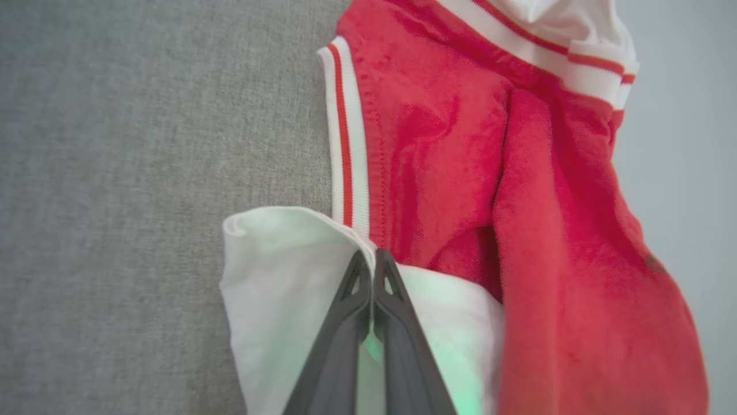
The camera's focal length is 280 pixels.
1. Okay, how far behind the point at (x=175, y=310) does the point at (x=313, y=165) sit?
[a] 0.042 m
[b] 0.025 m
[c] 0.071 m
b
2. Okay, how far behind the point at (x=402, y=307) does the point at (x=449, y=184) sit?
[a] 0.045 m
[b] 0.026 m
a
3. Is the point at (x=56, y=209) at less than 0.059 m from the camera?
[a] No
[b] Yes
a
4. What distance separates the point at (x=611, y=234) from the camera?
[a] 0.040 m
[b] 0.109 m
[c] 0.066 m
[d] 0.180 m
b
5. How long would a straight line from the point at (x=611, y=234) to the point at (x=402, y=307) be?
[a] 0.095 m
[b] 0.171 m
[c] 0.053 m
a
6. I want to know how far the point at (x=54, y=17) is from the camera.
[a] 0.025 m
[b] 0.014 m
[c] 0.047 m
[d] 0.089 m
d
